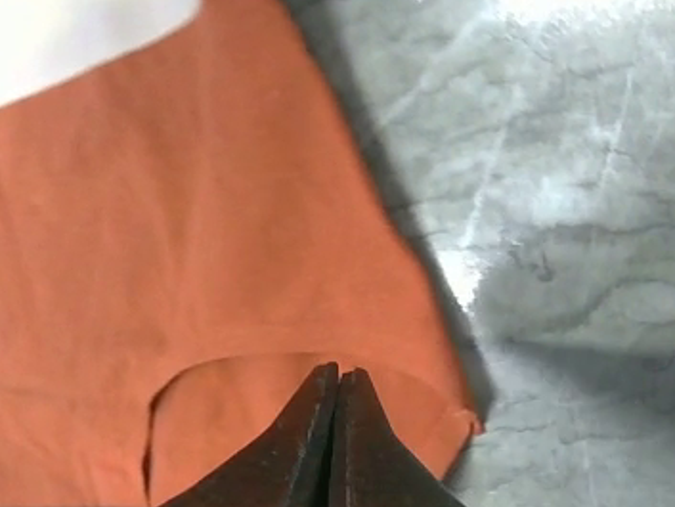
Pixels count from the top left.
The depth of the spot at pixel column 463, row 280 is 0.161m.
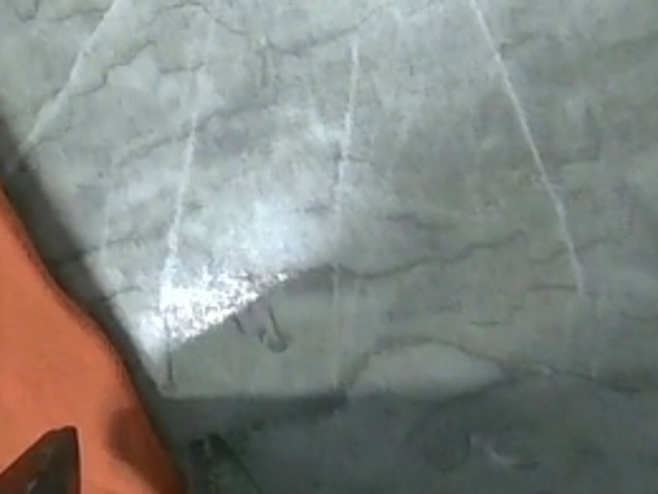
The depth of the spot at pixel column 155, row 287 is 0.143m.
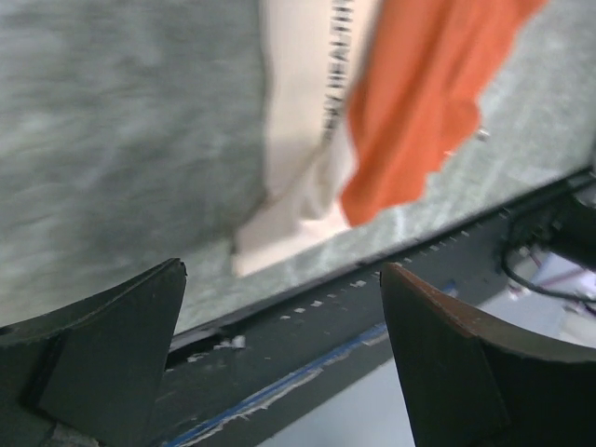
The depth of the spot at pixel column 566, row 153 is 0.368m.
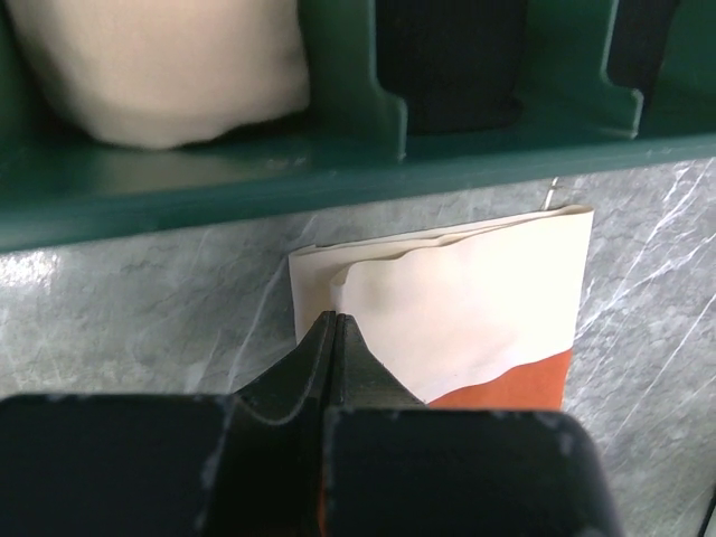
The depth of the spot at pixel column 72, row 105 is 0.081m.
